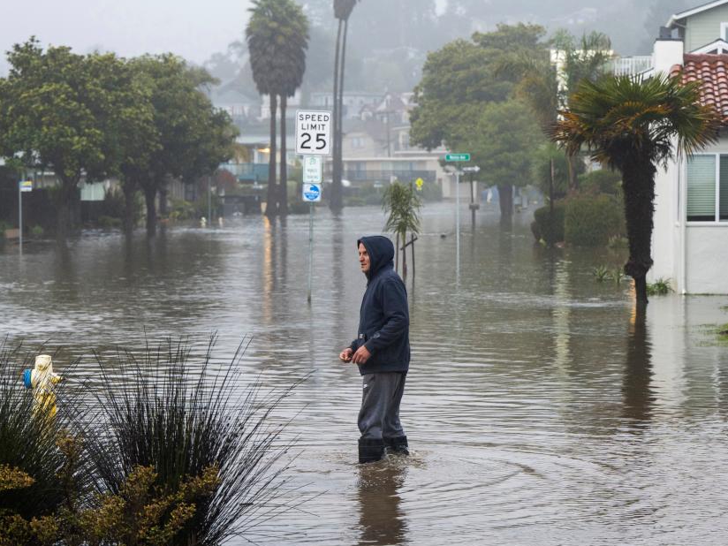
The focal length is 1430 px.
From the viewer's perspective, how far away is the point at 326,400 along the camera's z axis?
43.5ft

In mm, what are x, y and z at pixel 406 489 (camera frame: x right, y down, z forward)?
(281, 1418, 9398)

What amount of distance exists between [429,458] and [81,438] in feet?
12.0

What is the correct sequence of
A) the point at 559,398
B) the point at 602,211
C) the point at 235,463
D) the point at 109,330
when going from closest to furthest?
1. the point at 235,463
2. the point at 559,398
3. the point at 109,330
4. the point at 602,211

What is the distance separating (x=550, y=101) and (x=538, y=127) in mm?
25425

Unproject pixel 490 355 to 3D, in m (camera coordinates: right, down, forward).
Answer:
(1.49, 0.97, 16.85)

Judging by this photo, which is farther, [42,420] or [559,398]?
[559,398]

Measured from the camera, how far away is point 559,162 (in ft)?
174

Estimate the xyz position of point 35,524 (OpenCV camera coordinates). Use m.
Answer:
(-1.50, 1.15, 6.54)

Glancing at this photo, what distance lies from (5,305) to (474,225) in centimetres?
4176

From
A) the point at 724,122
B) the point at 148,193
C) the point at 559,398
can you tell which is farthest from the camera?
the point at 148,193

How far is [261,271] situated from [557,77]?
33.5 meters

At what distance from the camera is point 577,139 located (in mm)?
22735

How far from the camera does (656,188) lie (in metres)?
28.1

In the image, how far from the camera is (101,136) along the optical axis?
5518 centimetres

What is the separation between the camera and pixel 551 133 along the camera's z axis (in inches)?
905

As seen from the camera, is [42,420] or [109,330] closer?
[42,420]

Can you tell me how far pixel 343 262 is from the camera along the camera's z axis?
36.9 metres

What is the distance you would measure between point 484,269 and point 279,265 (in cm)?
530

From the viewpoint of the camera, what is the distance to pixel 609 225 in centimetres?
4516

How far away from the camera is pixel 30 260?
38.5 metres

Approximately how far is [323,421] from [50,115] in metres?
44.5

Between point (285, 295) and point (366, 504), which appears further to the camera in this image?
point (285, 295)
